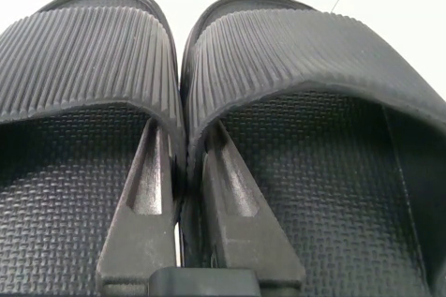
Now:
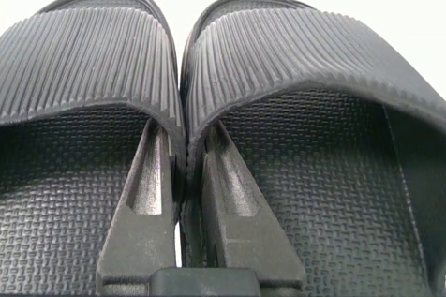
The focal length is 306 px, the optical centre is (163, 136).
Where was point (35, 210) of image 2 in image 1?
moved
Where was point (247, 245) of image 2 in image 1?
on the gripper
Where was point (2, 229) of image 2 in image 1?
moved
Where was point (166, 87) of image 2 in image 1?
moved
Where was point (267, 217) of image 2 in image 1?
on the gripper
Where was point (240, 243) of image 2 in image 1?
on the gripper
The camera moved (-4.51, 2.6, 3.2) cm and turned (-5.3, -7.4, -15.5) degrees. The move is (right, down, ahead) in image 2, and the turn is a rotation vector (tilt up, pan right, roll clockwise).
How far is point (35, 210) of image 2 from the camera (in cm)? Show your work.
Same point in image 1: it moved, so can't triangulate
Depth by eye: about 10.3 cm
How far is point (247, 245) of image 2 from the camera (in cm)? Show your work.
Same point in image 1: it moves with the camera, so can't triangulate
Depth by eye: about 6.0 cm
